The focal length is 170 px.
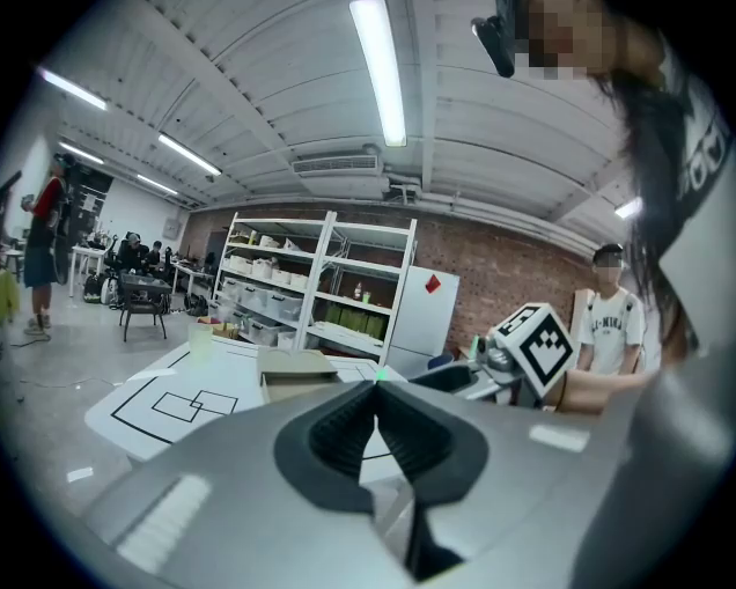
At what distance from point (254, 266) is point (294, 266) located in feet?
2.13

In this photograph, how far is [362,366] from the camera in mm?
772

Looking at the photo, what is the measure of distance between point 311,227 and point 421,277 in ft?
5.14

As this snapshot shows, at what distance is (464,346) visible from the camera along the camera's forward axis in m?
2.12

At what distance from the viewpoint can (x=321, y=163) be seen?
2.00 m

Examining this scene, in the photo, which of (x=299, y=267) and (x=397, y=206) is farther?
(x=299, y=267)

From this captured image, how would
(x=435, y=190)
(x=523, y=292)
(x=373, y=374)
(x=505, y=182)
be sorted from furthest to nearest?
(x=435, y=190)
(x=523, y=292)
(x=505, y=182)
(x=373, y=374)

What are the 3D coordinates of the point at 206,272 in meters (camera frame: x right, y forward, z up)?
(-3.697, 3.163, 0.504)

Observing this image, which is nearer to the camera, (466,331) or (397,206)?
(466,331)

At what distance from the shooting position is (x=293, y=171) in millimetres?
2150

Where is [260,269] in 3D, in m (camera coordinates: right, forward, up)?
(-1.520, 2.252, 0.362)

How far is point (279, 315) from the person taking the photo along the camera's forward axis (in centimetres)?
201.5

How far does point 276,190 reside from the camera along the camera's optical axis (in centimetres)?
328.3

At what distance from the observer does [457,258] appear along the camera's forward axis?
2.24 meters

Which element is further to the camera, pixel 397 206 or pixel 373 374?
pixel 397 206

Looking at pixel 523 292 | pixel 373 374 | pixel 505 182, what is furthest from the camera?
pixel 523 292

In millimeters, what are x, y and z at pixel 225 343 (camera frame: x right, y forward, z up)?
(-570, 573, -194)

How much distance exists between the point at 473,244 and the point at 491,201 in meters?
0.81

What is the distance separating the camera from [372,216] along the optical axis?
258.0cm

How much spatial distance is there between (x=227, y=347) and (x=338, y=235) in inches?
81.49

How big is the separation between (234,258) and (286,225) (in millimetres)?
1020

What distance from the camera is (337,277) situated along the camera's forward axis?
251.9cm

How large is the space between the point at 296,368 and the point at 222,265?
10.196ft
